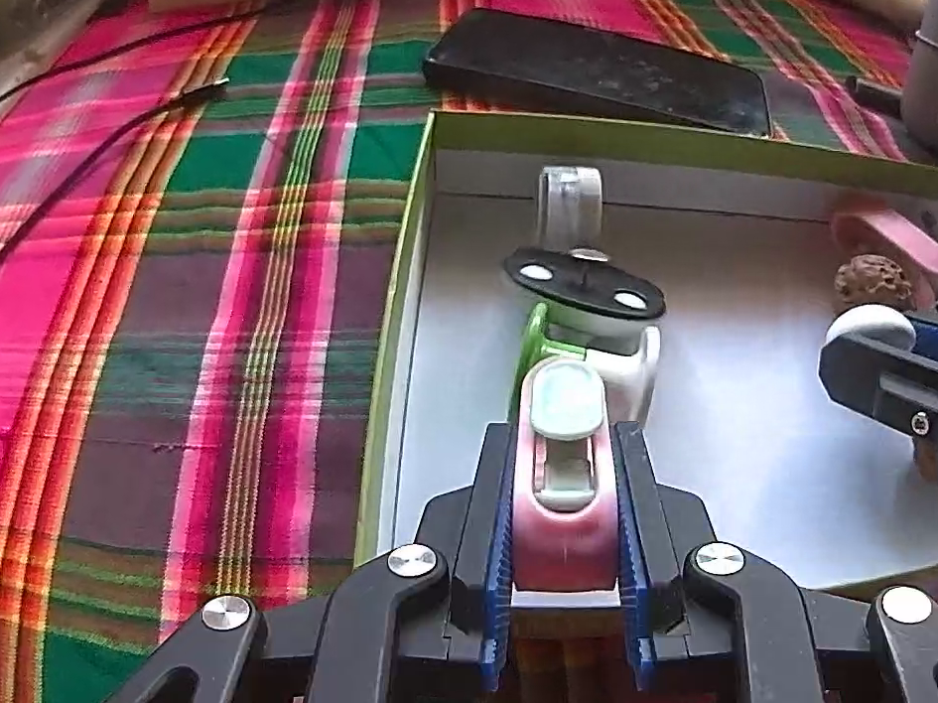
<question>Considering only the black phone and the pink clip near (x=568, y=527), is the pink clip in the background or the foreground?</question>
<answer>the foreground</answer>
<question>If the arm drove the camera straight at either of the black phone or the pink clip at the same speed, which would leave less time to stop before impact?</question>
<answer>the pink clip</answer>
